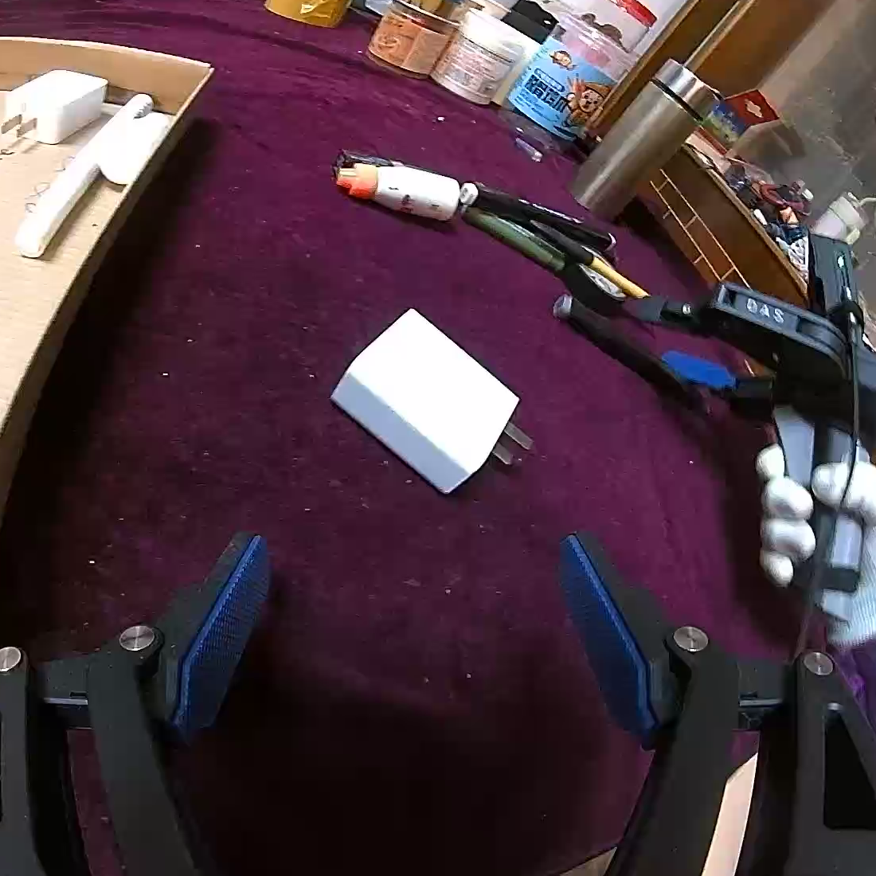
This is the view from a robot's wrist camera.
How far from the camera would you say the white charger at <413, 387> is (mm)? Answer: 165mm.
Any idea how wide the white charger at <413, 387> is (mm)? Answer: 56mm.
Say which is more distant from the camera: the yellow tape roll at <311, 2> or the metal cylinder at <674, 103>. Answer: The yellow tape roll.
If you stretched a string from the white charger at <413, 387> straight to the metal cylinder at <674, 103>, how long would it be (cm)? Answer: 40.5cm.
